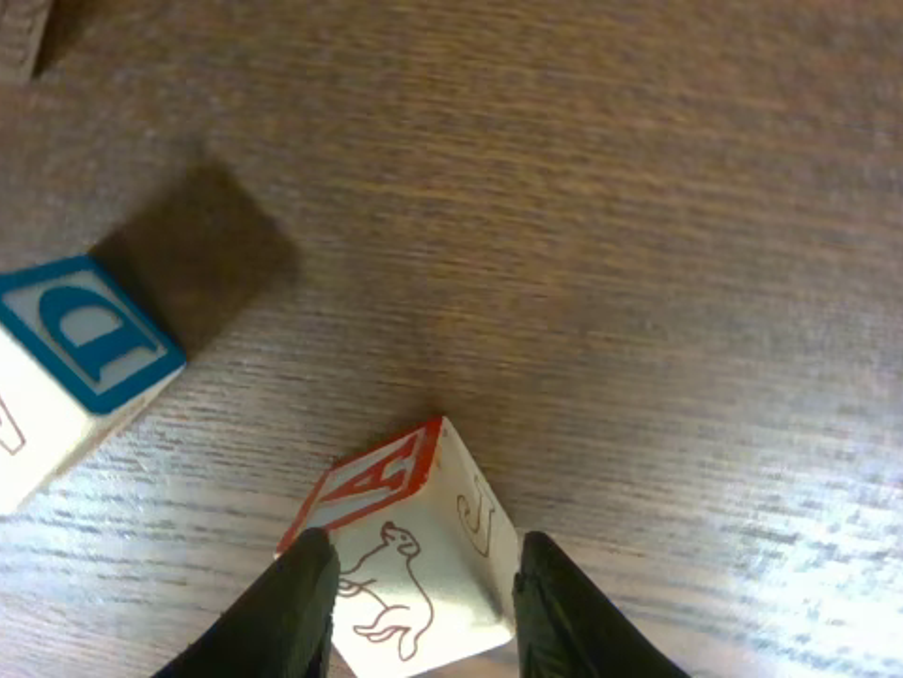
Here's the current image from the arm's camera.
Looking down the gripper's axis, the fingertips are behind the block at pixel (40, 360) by 14 mm.
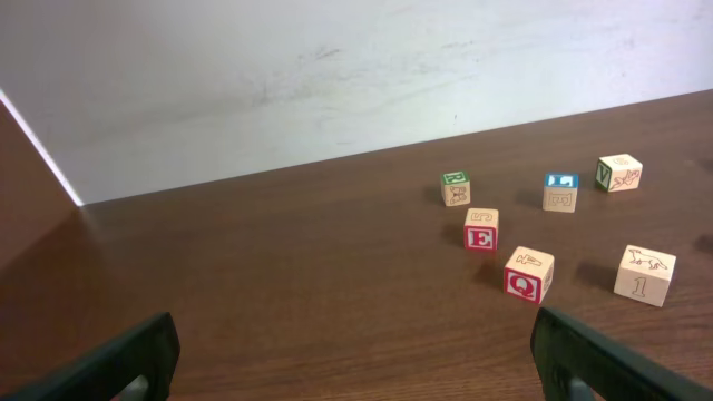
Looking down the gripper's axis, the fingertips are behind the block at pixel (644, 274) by 143 mm.
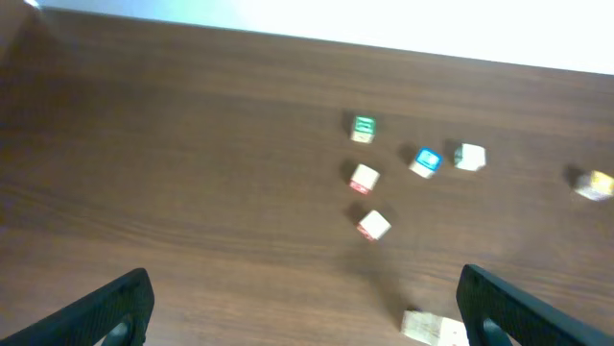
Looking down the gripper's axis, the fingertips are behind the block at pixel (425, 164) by 367 mm.
